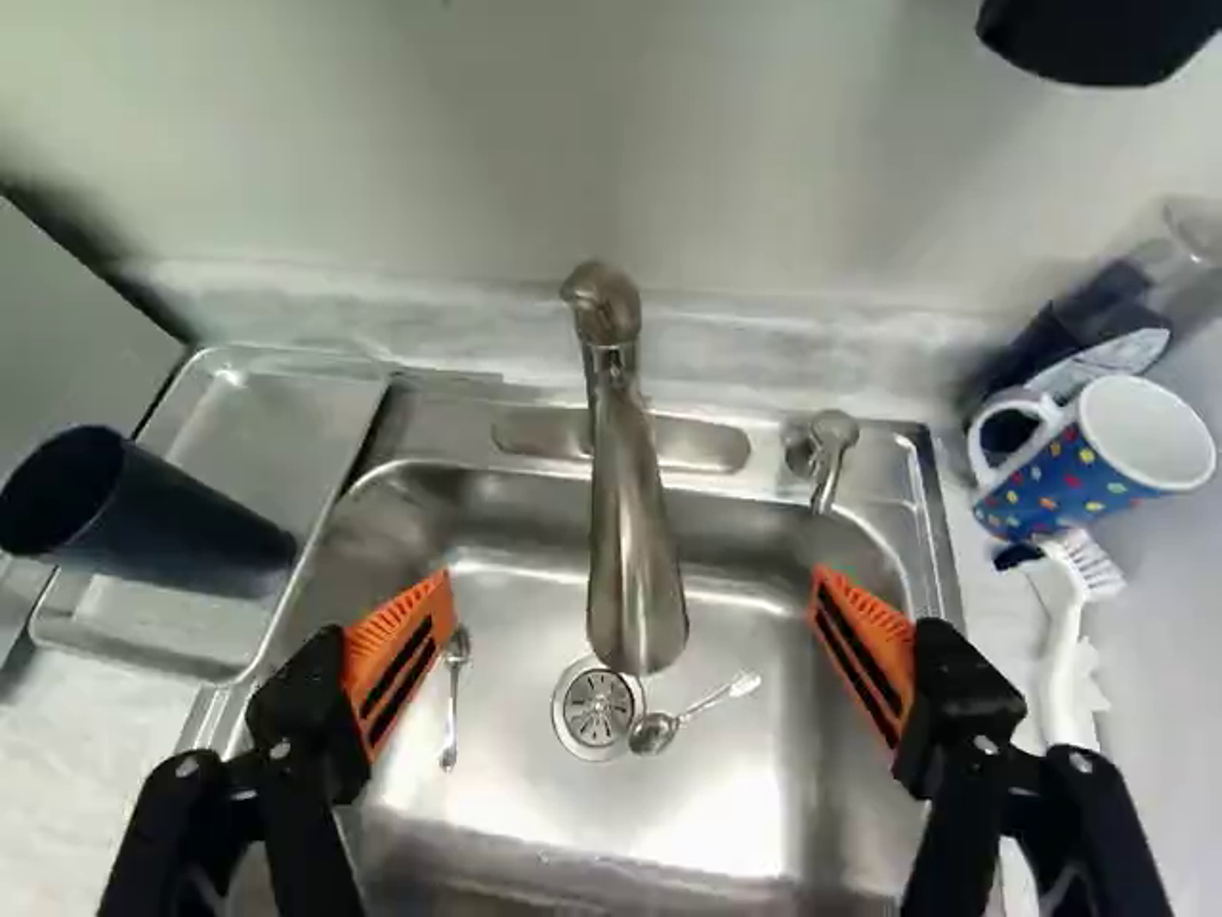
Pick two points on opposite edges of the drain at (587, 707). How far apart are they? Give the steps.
Physical span ≈ 9.9 cm
Edge pixels: (554, 692), (629, 726)
Apparent span = √((629 − 554)² + (726 − 692)²) = 82 px
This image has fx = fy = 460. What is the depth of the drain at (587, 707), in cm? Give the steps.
Distance = focal length × physical span / apparent span = 460 × 9.9 / 82 = 55.5 cm
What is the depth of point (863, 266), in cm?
38.0
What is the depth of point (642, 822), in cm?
49.6
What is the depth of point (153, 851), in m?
0.083
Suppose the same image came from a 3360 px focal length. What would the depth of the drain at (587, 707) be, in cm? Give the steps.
Distance = focal length × physical span / apparent span = 3360 × 9.9 / 82 = 405.7 cm
